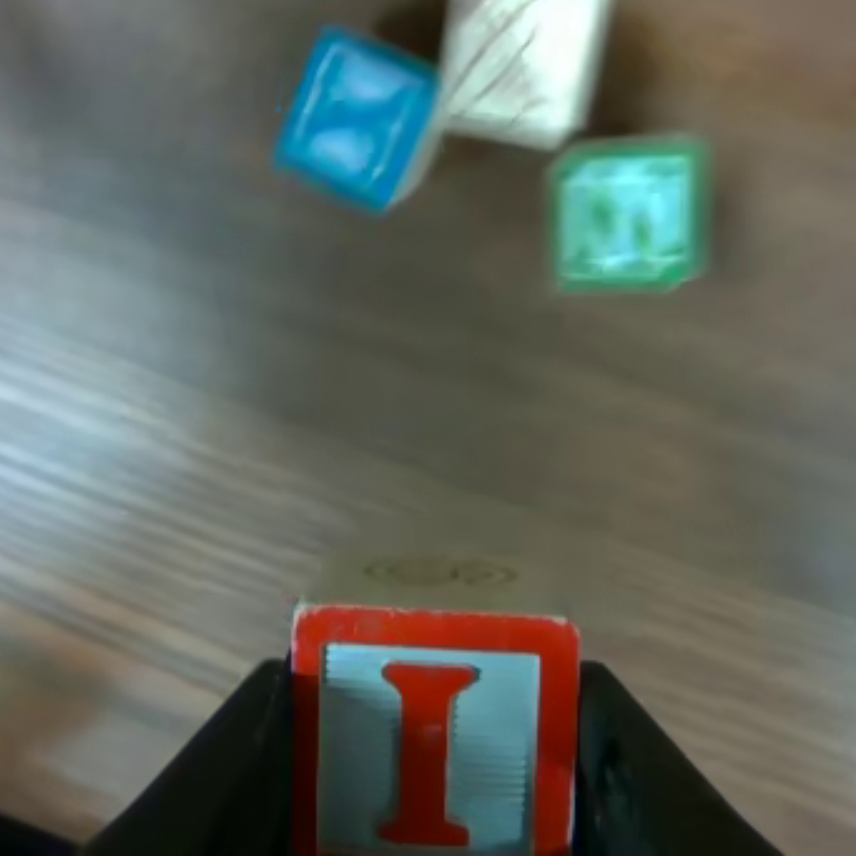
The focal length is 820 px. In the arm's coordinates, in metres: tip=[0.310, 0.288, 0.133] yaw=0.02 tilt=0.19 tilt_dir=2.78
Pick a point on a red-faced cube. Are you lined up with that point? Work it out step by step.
Red-faced cube: at (433, 689)
Going straight down, the gripper lands at: (432, 700)
Error right in the image ≈ 0.001 m
Error up in the image ≈ 0.010 m
Image right, in the arm's axes = (cos(yaw), sin(yaw)) = (cos(0.02), sin(0.02)) = (1.000, 0.020)
Image up, in the arm's axes = (-sin(yaw), cos(yaw)) = (-0.020, 1.000)
Move = error right × image right + error up × image up = 0.001 × (1.000, 0.020) + 0.010 × (-0.020, 1.000) = (0.001, 0.010) m
Goal = tip + move = (0.310, 0.288) + (0.001, 0.010) = (0.311, 0.298) m
Length of the move = √(0.001² + 0.010²) = 0.010 m
Lined up (within 0.02 m)? 0.010 < 0.02, so yes
